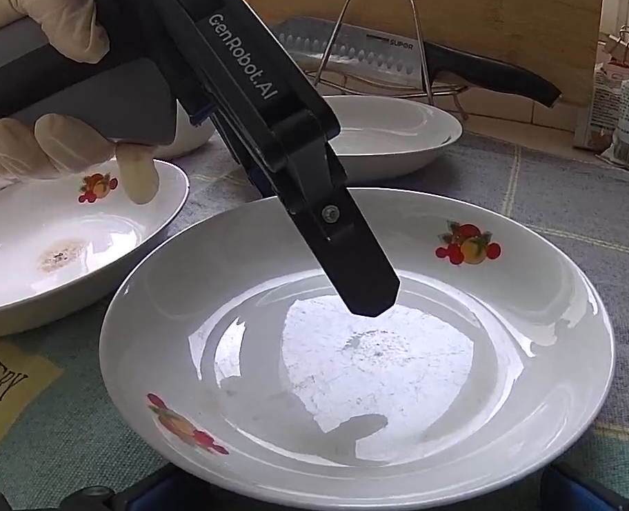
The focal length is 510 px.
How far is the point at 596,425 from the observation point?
0.512 ft

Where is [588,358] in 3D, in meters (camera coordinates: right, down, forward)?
(0.083, 0.029, 0.138)

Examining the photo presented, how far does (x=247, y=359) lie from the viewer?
182 millimetres

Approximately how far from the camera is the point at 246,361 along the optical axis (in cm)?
18.2

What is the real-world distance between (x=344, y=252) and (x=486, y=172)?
26.2cm

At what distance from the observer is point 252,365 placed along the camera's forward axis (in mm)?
181

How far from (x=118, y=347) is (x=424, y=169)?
284mm

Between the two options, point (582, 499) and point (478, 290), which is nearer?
point (582, 499)

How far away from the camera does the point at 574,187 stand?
354 mm

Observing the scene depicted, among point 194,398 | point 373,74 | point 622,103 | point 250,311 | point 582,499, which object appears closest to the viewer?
point 582,499

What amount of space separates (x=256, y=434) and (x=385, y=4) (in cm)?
43.9

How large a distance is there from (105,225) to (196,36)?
204 mm

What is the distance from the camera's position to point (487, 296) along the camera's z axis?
21.4cm

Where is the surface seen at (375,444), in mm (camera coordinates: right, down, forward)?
(18, 58, 150)

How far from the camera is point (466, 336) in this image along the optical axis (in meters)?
0.195

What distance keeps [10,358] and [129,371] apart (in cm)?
11.0

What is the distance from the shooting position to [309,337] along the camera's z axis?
199 millimetres

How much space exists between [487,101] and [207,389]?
18.77 inches

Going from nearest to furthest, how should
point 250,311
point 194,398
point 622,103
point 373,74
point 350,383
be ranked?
point 194,398
point 350,383
point 250,311
point 622,103
point 373,74

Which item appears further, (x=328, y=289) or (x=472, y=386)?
(x=328, y=289)

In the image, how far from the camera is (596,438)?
15.1 centimetres

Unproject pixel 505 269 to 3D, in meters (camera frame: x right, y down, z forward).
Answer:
(0.084, 0.005, 0.216)

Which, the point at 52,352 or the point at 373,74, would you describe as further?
the point at 373,74
